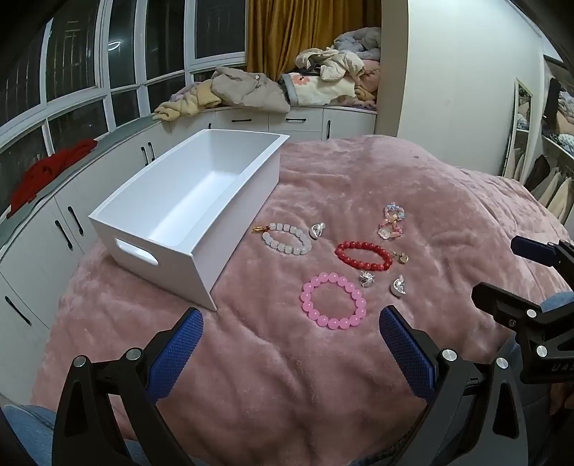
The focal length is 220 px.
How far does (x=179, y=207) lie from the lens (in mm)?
356

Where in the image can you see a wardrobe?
(553, 151)

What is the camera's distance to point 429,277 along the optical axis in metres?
0.26

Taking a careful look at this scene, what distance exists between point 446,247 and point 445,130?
3.944ft

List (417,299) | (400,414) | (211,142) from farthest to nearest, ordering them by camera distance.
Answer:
(211,142) → (417,299) → (400,414)

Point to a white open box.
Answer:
[201, 201]

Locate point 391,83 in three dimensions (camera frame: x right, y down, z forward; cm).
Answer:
(60.2, -96.3, 92.6)

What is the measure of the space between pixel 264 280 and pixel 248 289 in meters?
0.02

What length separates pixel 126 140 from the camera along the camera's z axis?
0.80 metres

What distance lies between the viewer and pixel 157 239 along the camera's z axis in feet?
0.99

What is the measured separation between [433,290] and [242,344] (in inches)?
9.59

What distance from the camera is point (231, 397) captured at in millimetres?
165

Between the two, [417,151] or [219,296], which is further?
[417,151]

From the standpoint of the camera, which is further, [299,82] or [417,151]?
[299,82]

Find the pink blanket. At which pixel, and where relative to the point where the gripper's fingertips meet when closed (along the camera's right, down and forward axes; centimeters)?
[323, 376], offset (3.2, 8.8, 5.0)

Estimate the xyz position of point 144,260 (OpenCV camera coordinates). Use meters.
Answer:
(-0.159, 0.015, 0.204)

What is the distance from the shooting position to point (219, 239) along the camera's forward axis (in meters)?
0.23

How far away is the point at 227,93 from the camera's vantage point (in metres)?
1.06

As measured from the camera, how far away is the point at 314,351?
0.20m

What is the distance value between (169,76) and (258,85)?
1120 millimetres

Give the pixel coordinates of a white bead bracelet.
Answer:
(286, 238)
